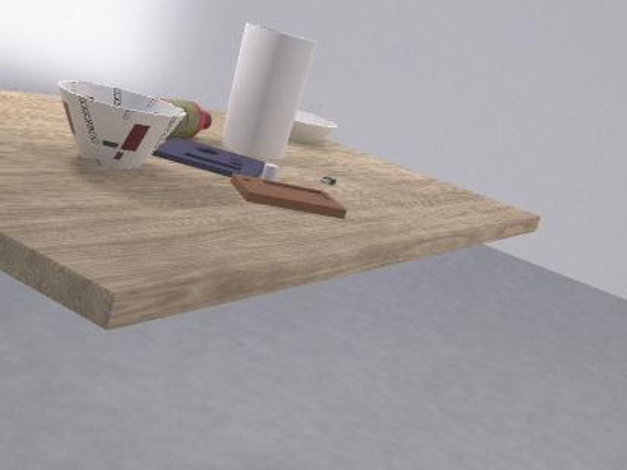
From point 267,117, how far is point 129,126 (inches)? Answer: 14.6
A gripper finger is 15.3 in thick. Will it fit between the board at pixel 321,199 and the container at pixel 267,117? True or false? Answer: false
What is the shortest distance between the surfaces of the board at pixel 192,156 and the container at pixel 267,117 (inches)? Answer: 2.4
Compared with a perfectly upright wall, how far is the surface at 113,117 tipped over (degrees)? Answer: 25
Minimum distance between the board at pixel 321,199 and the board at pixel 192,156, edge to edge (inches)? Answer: 0.6
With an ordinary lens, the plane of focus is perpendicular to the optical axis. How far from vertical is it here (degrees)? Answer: 14
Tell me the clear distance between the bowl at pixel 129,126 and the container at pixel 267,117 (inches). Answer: 9.4
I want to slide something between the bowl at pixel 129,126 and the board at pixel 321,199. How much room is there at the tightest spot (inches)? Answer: 3.9
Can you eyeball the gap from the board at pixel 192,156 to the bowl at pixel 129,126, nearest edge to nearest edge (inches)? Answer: 2.0
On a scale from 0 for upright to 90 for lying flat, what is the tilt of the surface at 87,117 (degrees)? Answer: 27
